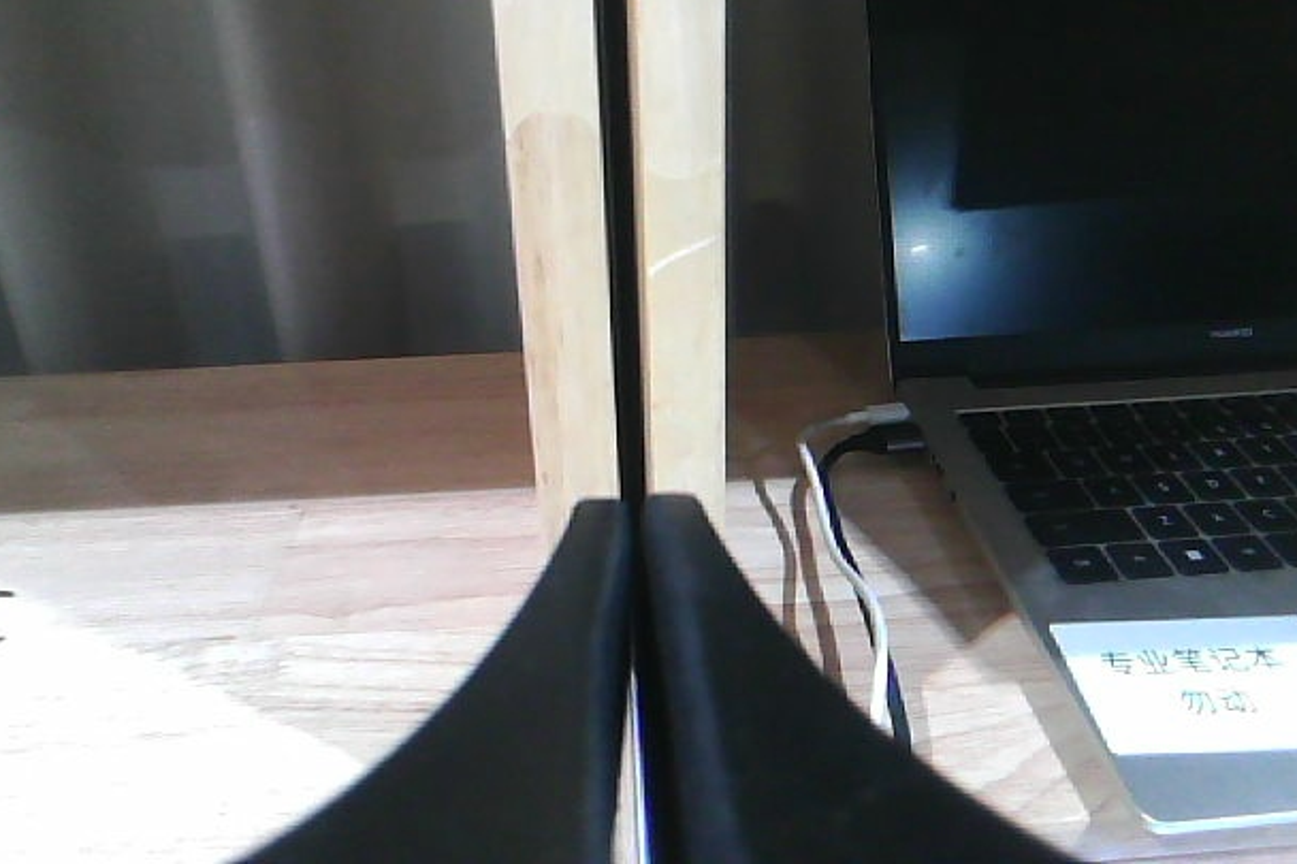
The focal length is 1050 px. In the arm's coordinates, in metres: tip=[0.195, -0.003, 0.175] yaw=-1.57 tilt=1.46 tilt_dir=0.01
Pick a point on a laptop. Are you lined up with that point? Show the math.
Laptop: at (1108, 267)
Going straight down, the gripper lands: below the image
Gap right in the image: about 0.207 m
Gap up in the image: about 0.323 m
Image right, in the arm's axes = (cos(yaw), sin(yaw)) = (cos(-1.57), sin(-1.57)) = (0.001, -1.000)
Image up, in the arm's axes = (-sin(yaw), cos(yaw)) = (1.000, 0.001)
Move = gap right * image right + gap up * image up = 0.207 * (0.001, -1.000) + 0.323 * (1.000, 0.001) = (0.323, -0.207) m
Goal = tip + move = (0.195, -0.003) + (0.323, -0.207) = (0.518, -0.210) m
Distance to move = sqrt(0.323^2 + (-0.207)^2) = 0.384 m
Lined up (within 0.02 m)? 0.384 >= 0.02, so no
